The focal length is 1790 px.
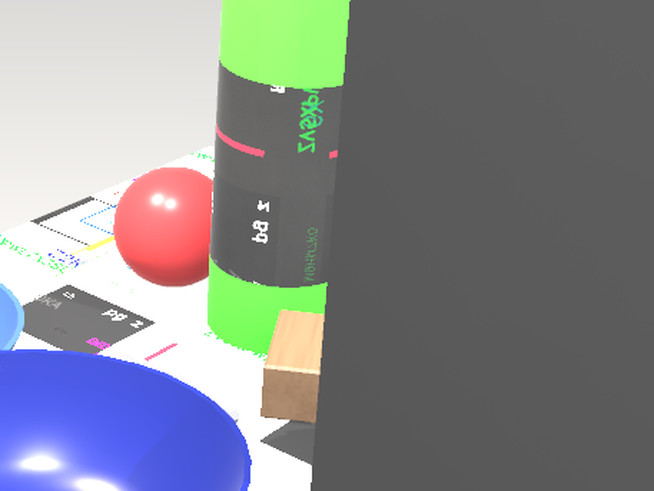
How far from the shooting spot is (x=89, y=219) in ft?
3.517

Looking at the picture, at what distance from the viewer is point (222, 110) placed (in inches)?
35.60

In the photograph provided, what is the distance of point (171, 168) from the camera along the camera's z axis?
0.985 metres

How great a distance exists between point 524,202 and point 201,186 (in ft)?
1.603

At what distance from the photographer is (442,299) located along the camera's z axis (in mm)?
533

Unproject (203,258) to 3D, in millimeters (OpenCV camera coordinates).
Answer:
(-66, 7, 972)

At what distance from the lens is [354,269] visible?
1.817 feet

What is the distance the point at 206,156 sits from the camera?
117.0 cm

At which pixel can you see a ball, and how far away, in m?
(166,226), 0.961 m

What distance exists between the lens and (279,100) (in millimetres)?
879

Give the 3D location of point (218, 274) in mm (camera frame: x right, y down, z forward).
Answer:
(-57, 15, 940)

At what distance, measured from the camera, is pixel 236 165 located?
2.966 feet
